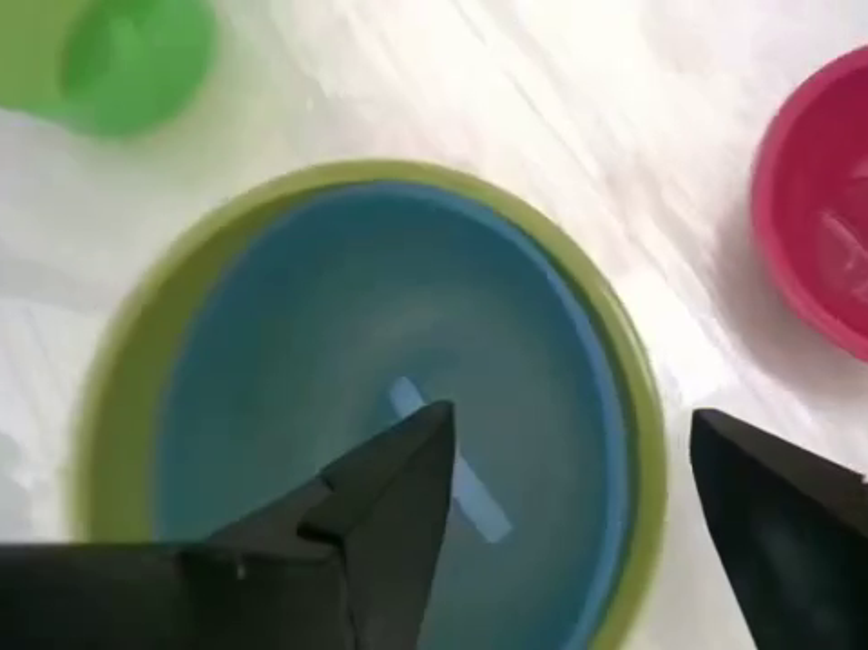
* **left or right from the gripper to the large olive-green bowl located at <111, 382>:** Left.
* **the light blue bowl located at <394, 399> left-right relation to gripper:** Left.
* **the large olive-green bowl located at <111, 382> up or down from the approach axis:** Down.
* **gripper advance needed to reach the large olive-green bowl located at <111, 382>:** 3.0 inches.
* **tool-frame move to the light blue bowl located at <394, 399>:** Left by 2.3 inches / down by 2.0 inches / forward by 4.2 inches.
